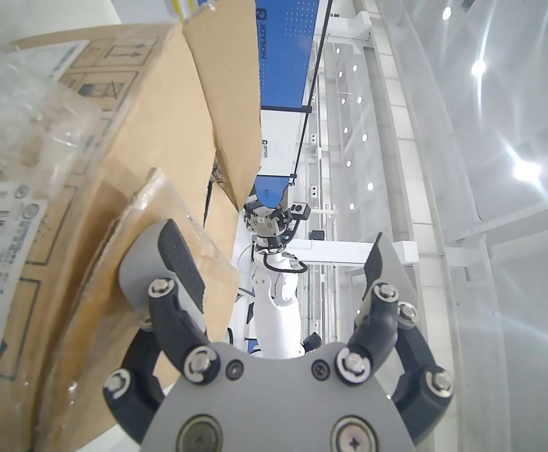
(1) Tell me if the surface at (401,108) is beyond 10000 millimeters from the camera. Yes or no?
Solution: no
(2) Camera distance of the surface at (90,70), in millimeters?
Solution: 108
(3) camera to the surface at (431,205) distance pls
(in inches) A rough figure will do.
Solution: 196
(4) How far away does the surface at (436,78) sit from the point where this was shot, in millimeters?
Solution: 4789
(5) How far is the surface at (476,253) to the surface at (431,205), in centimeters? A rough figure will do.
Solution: 143
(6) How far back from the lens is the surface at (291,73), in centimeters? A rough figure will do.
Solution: 199
